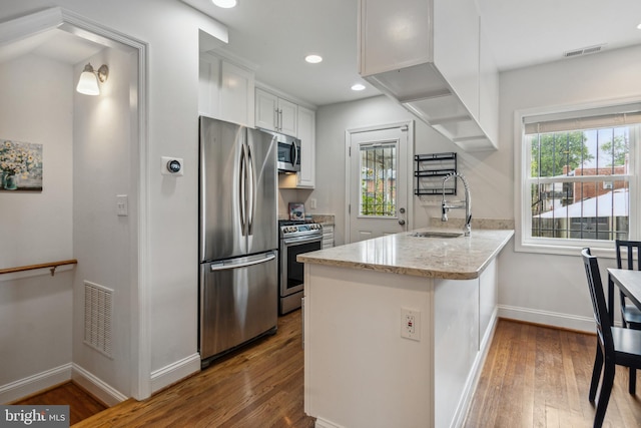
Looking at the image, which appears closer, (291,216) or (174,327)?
(174,327)

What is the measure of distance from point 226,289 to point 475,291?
5.79 ft

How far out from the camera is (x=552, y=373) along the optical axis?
2.32 metres

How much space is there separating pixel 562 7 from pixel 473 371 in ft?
8.36

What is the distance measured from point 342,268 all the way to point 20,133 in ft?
8.64

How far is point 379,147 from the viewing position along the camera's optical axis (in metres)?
4.07

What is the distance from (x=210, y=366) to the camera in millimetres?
2432

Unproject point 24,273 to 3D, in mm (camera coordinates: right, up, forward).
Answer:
(-2183, -436, 2432)

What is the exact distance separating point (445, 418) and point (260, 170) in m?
2.17

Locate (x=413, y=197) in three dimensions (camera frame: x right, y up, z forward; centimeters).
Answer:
(108, 19, 383)

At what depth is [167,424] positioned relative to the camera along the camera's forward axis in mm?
1774

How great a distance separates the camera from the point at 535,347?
2.77 m

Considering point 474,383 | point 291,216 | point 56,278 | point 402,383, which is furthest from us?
point 291,216

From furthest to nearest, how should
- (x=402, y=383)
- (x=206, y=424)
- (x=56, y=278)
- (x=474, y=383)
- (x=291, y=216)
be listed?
(x=291, y=216) > (x=56, y=278) > (x=474, y=383) > (x=206, y=424) > (x=402, y=383)

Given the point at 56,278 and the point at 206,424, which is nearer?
the point at 206,424

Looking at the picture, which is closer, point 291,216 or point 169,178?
point 169,178

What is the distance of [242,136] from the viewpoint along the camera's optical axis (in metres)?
2.64

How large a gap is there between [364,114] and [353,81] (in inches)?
25.0

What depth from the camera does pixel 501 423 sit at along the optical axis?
178cm

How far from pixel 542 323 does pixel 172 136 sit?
3.70 meters

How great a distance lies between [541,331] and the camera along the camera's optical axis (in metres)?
3.14

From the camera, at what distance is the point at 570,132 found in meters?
3.22

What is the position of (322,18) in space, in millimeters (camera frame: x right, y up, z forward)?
(11, 1427, 2408)
